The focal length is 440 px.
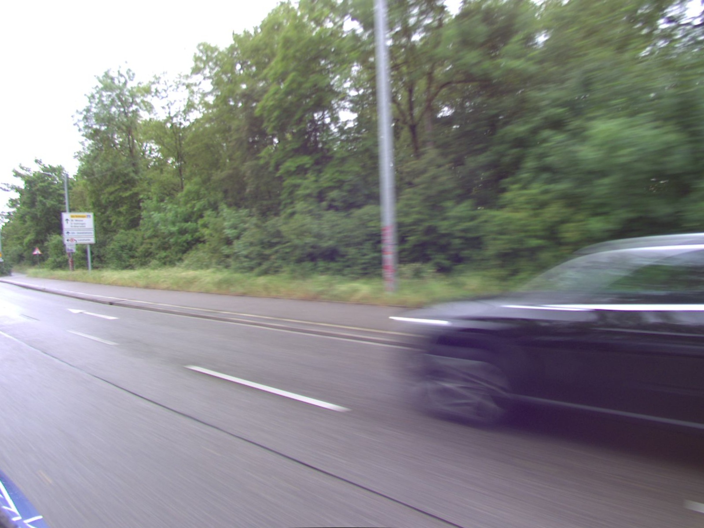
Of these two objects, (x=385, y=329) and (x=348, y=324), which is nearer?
(x=385, y=329)

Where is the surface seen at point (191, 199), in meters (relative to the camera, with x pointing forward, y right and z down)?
(28.26, -10.39, -4.08)

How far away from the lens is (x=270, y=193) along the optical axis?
91.1 ft

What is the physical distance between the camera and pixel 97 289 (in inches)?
954

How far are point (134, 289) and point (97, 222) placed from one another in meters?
21.5

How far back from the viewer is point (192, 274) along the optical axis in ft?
63.7

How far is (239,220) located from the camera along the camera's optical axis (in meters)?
21.5

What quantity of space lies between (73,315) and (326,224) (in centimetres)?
866

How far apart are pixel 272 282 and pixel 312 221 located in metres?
2.56

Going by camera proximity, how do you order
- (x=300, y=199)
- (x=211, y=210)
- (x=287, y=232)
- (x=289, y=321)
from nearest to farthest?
(x=289, y=321) < (x=287, y=232) < (x=300, y=199) < (x=211, y=210)

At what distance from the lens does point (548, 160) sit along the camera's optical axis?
1254 cm

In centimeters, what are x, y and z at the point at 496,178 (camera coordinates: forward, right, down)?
(1468, 480, -275)

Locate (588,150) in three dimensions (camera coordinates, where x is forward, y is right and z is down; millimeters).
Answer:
(9058, 4846, -2256)

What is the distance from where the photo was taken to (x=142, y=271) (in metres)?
24.9

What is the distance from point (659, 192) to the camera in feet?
39.2

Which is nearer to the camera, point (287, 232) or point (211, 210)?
point (287, 232)

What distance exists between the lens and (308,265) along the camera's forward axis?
16234 mm

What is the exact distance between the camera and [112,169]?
113 feet

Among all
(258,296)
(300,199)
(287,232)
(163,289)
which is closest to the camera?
(258,296)

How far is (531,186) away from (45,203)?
243ft

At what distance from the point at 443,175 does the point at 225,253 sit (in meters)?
10.9

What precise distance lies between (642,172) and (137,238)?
30.1 m

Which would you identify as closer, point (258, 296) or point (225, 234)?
point (258, 296)
